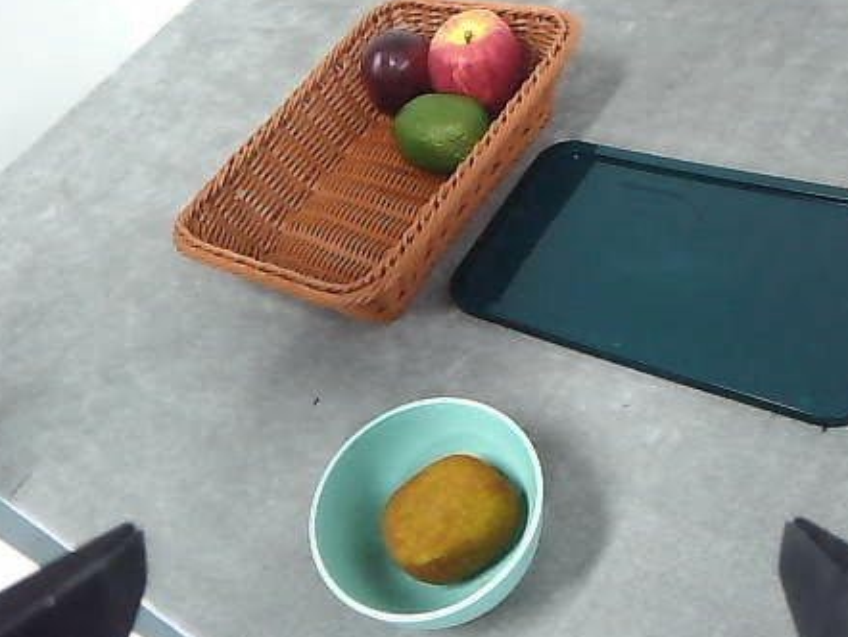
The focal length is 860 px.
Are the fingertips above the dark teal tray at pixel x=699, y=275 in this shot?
No.

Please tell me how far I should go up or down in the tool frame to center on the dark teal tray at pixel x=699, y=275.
Go 3.2 inches down.

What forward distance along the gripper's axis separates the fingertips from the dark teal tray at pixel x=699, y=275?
15.8 inches from the fingertips.

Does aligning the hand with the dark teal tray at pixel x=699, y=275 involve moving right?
yes

